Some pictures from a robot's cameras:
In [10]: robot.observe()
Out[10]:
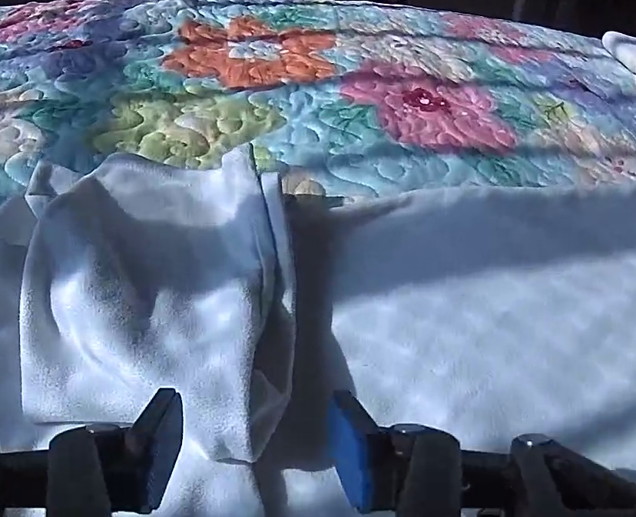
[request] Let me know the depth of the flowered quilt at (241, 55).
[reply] ~53.2 centimeters
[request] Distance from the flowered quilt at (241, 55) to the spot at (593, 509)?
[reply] ~52.8 centimeters
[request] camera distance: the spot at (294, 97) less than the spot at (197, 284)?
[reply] No
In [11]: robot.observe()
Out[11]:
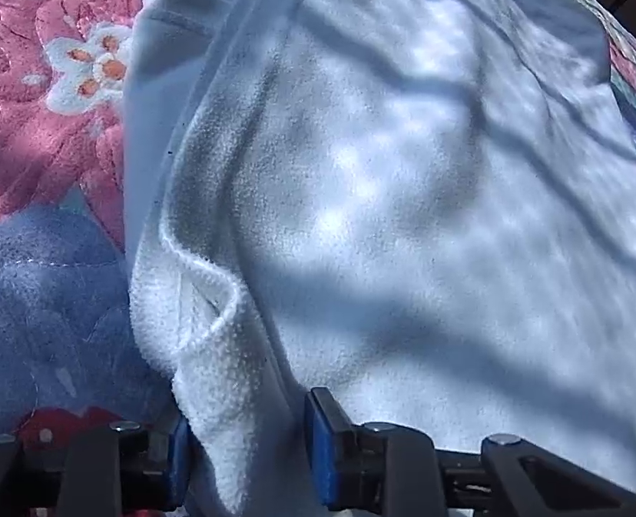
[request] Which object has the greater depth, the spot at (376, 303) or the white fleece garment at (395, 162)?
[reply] The white fleece garment at (395, 162)
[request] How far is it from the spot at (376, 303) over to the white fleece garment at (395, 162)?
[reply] ~5.9 centimeters
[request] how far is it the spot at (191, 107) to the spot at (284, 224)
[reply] ~4.7 centimeters
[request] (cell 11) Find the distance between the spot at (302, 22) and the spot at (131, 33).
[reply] ~7.2 centimeters
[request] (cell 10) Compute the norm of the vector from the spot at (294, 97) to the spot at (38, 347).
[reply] ~31.7 centimeters
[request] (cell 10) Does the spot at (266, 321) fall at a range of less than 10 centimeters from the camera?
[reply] No
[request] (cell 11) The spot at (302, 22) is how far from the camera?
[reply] ~23.1 centimeters
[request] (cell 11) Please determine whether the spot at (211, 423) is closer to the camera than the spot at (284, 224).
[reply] Yes
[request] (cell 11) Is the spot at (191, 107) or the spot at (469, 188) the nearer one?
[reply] The spot at (191, 107)
